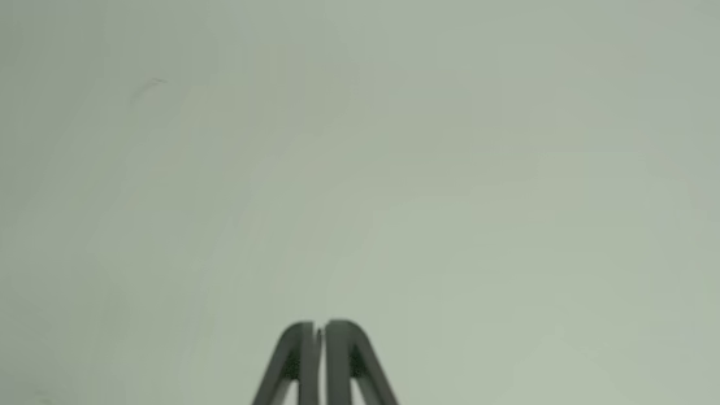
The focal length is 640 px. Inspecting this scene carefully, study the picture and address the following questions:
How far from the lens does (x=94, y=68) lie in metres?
0.532

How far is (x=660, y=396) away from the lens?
721 millimetres

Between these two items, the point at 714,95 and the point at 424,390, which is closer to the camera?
the point at 714,95

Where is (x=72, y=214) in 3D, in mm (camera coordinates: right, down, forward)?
(-273, 10, 585)

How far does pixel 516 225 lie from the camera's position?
62.3cm

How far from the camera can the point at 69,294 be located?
62.2 cm

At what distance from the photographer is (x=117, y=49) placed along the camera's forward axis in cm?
52.9

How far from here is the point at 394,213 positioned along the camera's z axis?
23.95 inches

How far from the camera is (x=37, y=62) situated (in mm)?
527

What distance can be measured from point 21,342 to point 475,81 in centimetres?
53.1

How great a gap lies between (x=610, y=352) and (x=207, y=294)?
17.18 inches

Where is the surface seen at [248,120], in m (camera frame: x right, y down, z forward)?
(-0.097, -0.071, 0.561)

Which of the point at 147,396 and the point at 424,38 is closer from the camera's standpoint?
the point at 424,38

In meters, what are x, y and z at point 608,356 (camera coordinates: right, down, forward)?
(0.270, 0.168, 0.694)

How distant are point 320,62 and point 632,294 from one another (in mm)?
393

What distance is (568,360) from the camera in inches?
27.29

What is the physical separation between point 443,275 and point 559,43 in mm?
234

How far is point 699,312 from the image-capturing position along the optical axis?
677mm

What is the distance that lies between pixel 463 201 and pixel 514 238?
0.066m

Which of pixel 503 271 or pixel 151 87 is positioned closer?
pixel 151 87

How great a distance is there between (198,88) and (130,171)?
0.102 m
